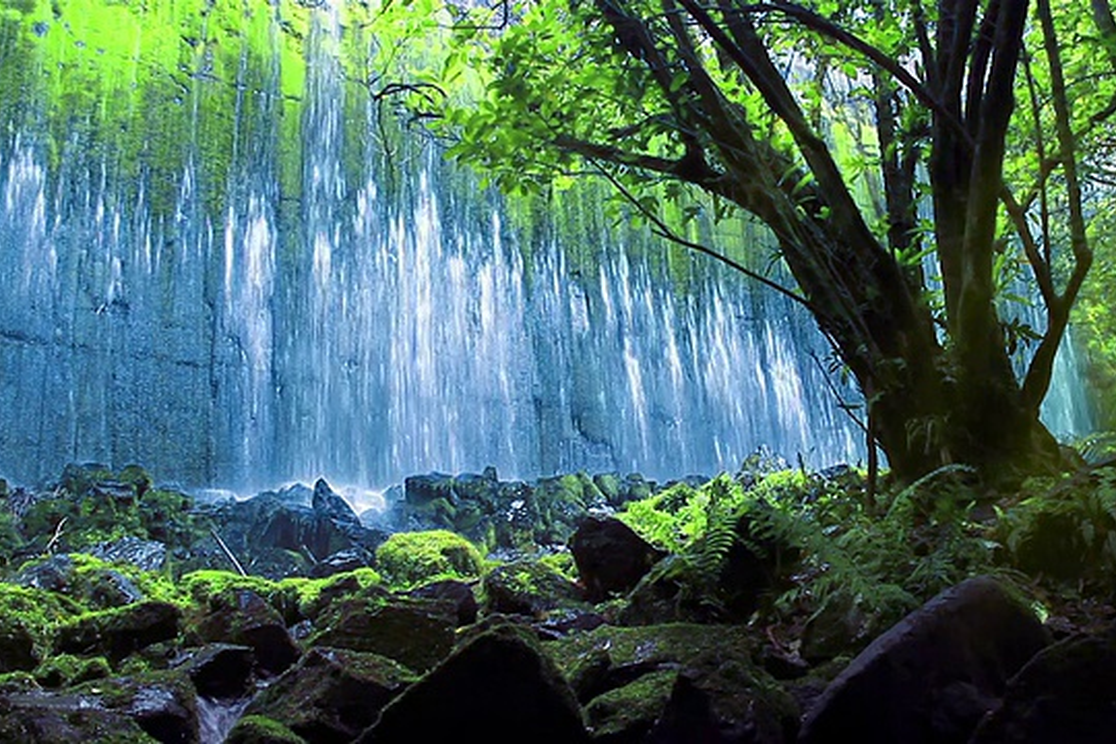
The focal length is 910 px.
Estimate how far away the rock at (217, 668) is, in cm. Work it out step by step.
Endpoints: (177, 667), (256, 667)
Real size ≈ 34.6 cm
Apparent size = 256 - 177 = 79 px
Distance from the camera = focal length · real size / apparent size = 910 · 34.6 / 79 = 398.6 cm
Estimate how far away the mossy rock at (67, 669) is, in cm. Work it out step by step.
Endpoints: (33, 671), (113, 671)
Real size ≈ 37.4 cm
Apparent size = 113 - 33 = 80 px
Distance from the camera = focal length · real size / apparent size = 910 · 37.4 / 80 = 425.4 cm
